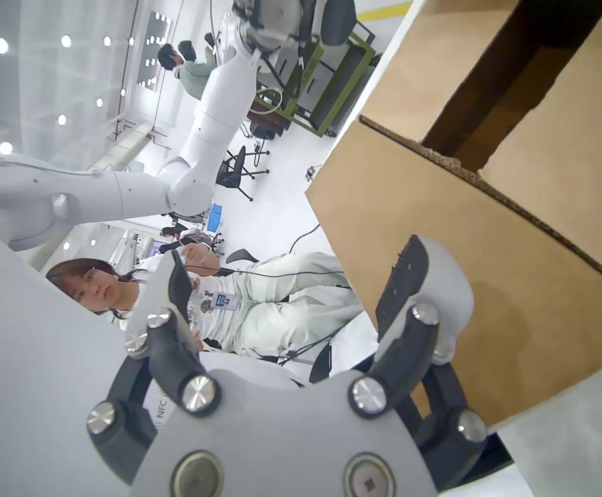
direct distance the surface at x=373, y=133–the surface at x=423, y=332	9.5in
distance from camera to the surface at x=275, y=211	97.3in
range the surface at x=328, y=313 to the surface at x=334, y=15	30.1in
